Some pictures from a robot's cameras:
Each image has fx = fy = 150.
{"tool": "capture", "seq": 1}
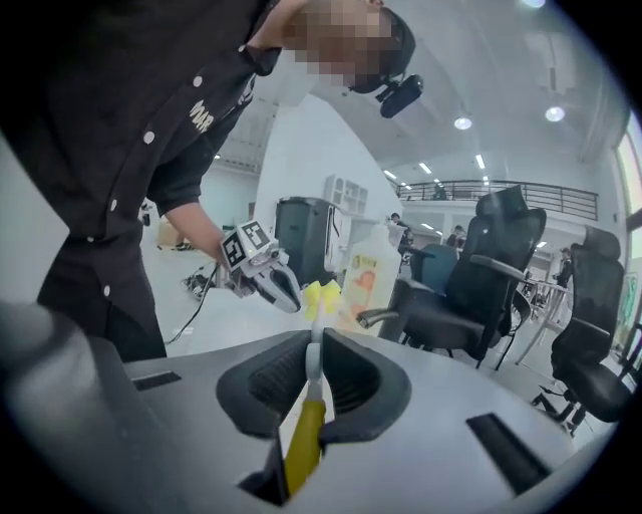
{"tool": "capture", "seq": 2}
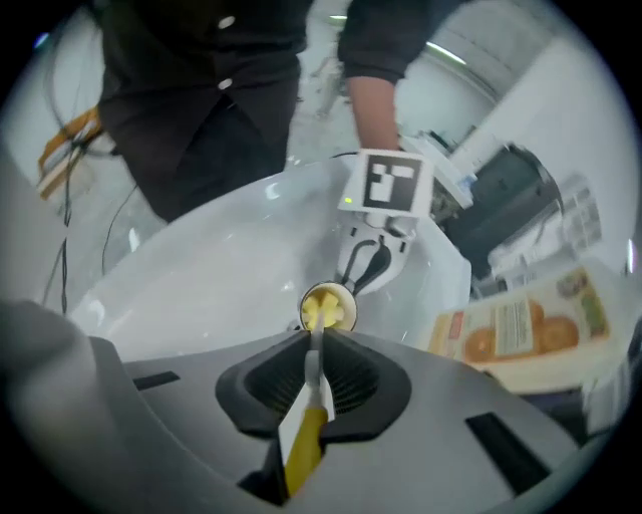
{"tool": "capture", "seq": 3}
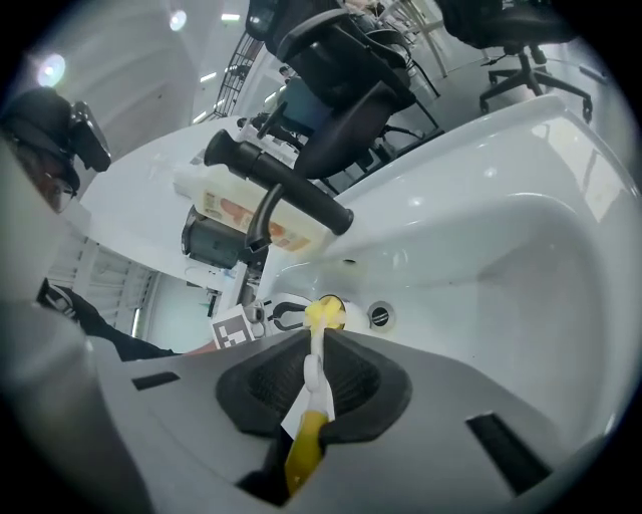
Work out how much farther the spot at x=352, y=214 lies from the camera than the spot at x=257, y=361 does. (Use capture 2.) By about 0.11 m.
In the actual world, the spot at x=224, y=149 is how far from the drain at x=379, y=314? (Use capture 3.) That's roughly 0.31 m.
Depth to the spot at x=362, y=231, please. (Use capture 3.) The camera is 0.19 m from the spot at x=362, y=231.
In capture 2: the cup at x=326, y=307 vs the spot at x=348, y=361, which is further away The cup at x=326, y=307.
